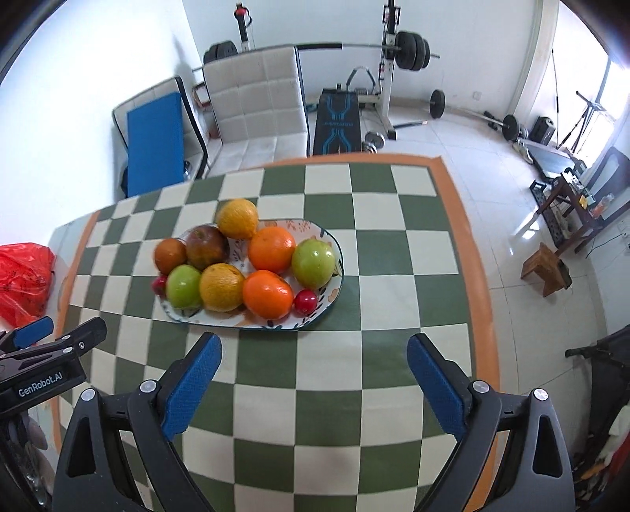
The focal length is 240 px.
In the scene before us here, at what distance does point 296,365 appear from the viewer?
28.8 cm

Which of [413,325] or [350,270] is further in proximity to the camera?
[350,270]

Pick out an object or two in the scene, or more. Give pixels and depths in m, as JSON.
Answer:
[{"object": "smaller green apple", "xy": [183, 286], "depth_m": 0.285}, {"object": "yellow-orange citrus fruit", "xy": [221, 286], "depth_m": 0.271}, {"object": "dark red-brown apple", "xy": [207, 246], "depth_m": 0.302}, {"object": "yellowish citrus", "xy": [237, 219], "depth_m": 0.301}, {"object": "small red cherry tomato", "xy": [305, 301], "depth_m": 0.285}, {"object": "dull orange-brown fruit", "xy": [170, 255], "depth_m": 0.299}]

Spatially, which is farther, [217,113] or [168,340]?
[217,113]

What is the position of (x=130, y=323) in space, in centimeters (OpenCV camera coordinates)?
(-31.4, 9.7, 32.4)

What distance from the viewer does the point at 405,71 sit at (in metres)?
1.482

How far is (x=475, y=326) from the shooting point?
0.283m

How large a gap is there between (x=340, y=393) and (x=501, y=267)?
130.6cm

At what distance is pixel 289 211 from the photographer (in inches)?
15.34

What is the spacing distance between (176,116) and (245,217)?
0.843 meters

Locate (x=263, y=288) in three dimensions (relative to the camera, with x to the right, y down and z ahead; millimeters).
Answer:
(-55, 24, 268)

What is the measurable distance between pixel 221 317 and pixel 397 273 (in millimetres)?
248

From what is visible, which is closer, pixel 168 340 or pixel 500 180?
pixel 168 340

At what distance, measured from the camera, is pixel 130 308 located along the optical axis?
336 mm

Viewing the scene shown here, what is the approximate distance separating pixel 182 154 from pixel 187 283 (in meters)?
0.822

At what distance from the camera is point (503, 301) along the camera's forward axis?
3.223ft

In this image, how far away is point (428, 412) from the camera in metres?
0.244

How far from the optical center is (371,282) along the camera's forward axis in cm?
32.8
